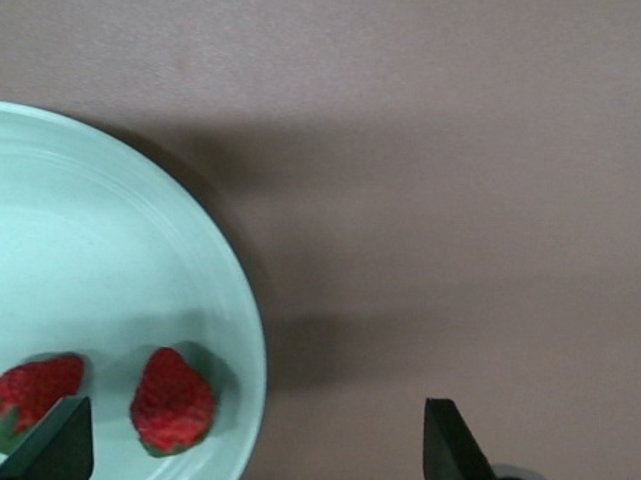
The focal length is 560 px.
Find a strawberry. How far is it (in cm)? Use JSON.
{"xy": [172, 401], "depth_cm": 21.1}
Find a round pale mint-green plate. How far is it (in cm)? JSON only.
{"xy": [3, 234], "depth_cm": 20.9}
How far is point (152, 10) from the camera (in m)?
0.210
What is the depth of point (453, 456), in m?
0.120
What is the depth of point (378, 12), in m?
0.221
